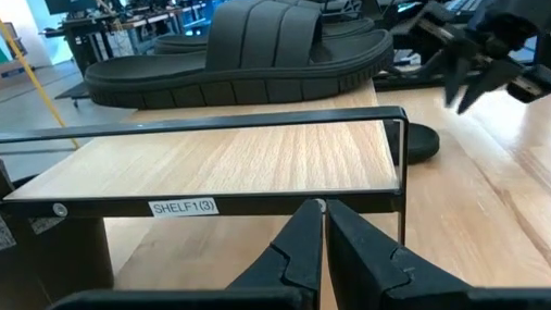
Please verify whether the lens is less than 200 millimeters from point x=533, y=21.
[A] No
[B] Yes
A
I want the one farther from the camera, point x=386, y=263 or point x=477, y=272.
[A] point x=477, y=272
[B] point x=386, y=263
A
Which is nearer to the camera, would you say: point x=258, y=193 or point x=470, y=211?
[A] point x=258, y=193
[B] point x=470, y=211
A
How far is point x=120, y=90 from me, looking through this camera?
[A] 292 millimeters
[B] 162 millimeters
A
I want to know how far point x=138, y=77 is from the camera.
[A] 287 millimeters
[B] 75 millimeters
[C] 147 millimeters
A
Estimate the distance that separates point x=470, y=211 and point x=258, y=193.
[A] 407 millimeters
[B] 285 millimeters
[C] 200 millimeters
B
